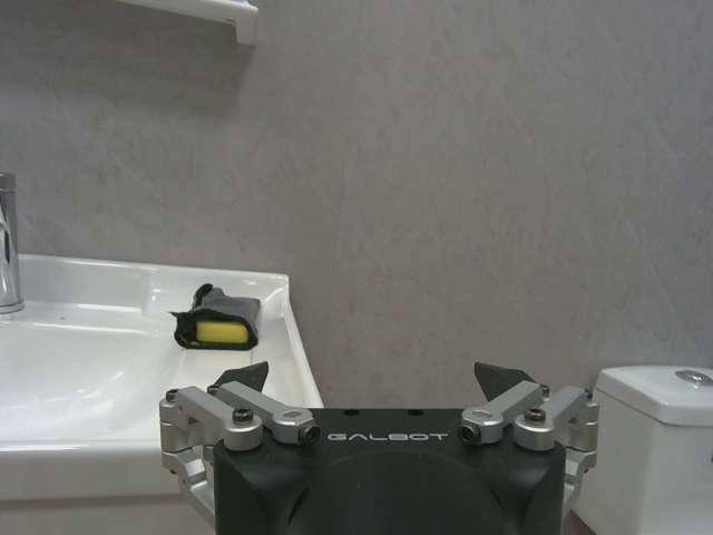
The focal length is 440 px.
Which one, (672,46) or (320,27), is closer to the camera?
(320,27)

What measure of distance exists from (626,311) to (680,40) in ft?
1.790

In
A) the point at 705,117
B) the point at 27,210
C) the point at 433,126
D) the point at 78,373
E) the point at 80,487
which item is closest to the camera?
the point at 80,487

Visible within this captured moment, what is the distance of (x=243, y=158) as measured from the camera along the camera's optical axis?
0.708 metres

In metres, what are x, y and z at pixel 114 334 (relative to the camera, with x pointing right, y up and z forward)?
(-0.322, -0.089, 0.593)

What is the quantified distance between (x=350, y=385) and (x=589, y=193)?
1.978 ft

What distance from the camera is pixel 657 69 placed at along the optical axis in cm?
84.2

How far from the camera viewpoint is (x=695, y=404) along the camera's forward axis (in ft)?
2.533

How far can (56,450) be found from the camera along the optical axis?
26.7cm

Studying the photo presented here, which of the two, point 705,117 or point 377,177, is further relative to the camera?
point 705,117

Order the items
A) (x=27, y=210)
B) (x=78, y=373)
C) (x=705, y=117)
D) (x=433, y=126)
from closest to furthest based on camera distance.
(x=78, y=373), (x=27, y=210), (x=433, y=126), (x=705, y=117)

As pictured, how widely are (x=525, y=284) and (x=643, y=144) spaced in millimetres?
372

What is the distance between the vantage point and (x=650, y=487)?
30.79 inches

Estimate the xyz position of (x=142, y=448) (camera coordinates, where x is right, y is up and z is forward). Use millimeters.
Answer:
(-133, -115, 278)

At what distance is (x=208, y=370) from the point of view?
493mm

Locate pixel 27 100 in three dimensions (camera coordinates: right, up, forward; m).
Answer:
(-0.469, 0.247, 0.629)

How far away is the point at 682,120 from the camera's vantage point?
34.34 inches

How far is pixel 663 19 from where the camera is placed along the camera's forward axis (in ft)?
2.711

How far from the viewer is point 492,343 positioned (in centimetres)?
86.4

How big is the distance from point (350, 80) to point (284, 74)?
0.109m

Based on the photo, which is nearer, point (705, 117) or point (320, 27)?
point (320, 27)

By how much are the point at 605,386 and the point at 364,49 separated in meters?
0.807

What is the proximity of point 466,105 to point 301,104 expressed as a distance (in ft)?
0.965
